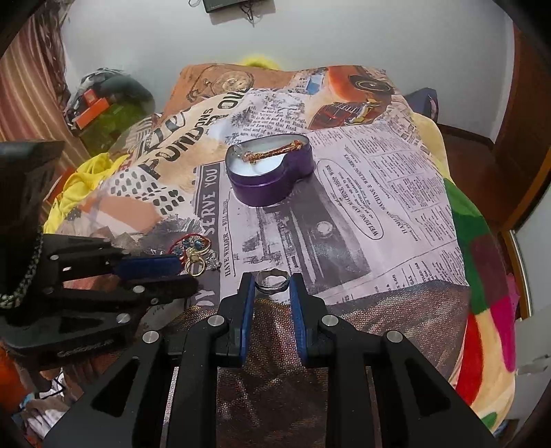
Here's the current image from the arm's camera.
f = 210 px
- Locate the printed newspaper-pattern cloth with one point.
= x=378, y=214
- Find a purple heart-shaped tin and give the pixel.
= x=271, y=187
